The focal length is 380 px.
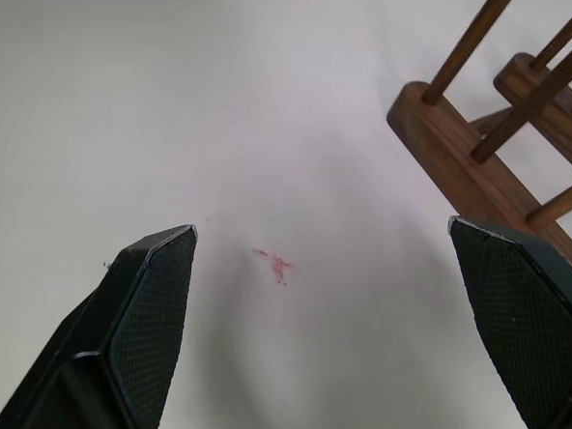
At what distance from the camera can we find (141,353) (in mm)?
67

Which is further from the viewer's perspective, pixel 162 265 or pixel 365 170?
pixel 365 170

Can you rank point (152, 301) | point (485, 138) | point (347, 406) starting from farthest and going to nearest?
point (485, 138) → point (347, 406) → point (152, 301)

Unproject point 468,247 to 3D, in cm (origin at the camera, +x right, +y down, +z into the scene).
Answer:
(4.5, 0.8, 9.4)

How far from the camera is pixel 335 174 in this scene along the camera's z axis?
17.2 cm

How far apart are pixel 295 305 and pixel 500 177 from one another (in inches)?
4.31

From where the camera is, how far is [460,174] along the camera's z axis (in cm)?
17.1

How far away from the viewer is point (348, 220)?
0.526 ft

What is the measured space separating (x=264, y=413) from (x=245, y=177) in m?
0.089

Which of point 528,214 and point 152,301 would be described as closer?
point 152,301

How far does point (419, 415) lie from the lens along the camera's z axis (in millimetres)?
116

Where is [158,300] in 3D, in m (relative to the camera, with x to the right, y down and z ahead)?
(-0.025, 0.017, 0.075)

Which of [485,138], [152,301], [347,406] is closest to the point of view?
[152,301]

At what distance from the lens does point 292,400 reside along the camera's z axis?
0.396 feet

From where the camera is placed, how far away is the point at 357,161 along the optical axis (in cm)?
17.9

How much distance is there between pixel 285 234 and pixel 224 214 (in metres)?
0.025

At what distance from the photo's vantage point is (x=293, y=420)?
0.386 ft

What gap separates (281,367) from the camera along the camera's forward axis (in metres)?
0.125

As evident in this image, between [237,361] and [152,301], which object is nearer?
[152,301]

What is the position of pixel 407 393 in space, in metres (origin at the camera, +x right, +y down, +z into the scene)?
(0.039, 0.057, 0.121)

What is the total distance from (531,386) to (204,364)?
8.8 centimetres

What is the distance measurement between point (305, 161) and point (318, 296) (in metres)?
0.062

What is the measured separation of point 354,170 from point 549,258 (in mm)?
111
